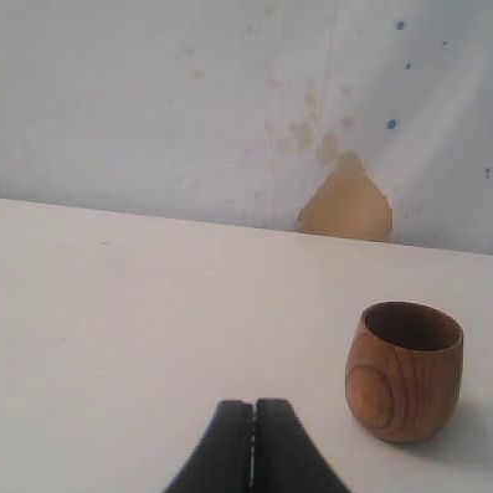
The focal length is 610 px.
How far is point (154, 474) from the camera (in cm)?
30.9
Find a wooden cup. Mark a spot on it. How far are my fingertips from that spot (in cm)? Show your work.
Where the fingertips would meet: pixel (250, 433), depth ≈ 12.0 cm
Wooden cup: pixel (406, 353), depth ≈ 30.4 cm
Ahead = object depth - fingertip depth = 30.4 - 12.0 = 18.4 cm
Right of the fingertips ≈ 8.0 cm
Down from the fingertips ≈ 0.9 cm
Total distance = √(ahead² + right² + down²) = √(18.4² + 8.0² + 0.9²) = 20.1 cm
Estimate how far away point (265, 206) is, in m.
0.63
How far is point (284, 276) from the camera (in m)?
0.53
